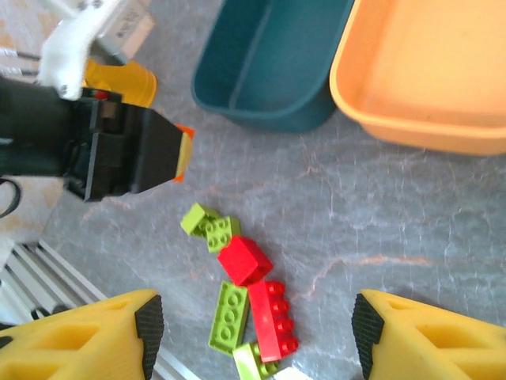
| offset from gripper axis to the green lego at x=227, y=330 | left by 2.9 cm and down by 18.6 cm |
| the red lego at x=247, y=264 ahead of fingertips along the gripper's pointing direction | 15.8 cm |
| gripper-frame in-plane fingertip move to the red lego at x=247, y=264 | left by 0.9 cm and down by 11.7 cm |
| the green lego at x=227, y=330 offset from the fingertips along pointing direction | 14.2 cm |
